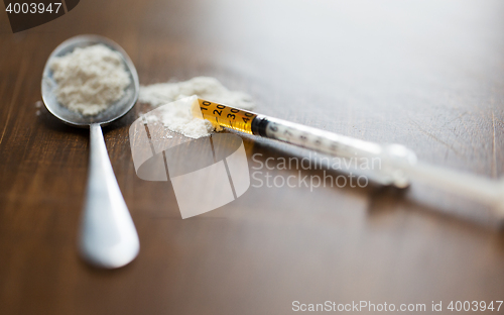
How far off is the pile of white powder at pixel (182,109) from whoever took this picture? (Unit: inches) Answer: Approximately 6.9 inches.
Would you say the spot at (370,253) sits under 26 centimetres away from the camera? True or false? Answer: true
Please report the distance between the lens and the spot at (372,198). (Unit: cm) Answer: That's 14.3 centimetres.
